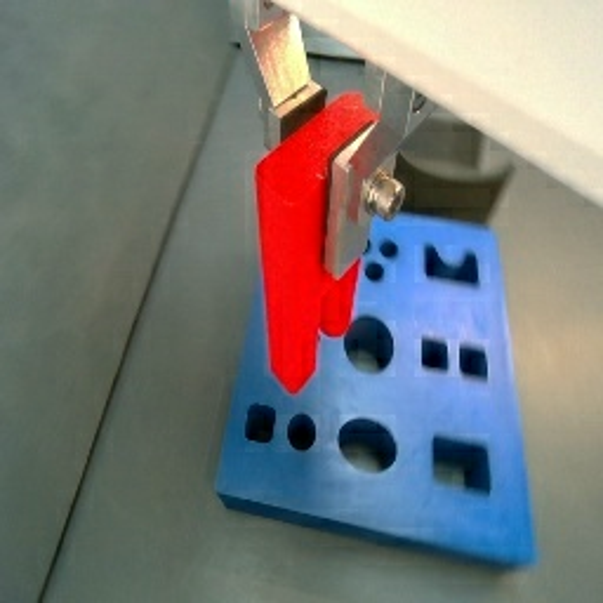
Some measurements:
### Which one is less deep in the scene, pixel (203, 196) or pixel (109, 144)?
Pixel (109, 144).

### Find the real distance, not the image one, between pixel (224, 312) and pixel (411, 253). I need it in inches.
7.7 inches.

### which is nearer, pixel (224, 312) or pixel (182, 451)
Pixel (182, 451).

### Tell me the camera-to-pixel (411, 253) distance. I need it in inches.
14.2 inches.

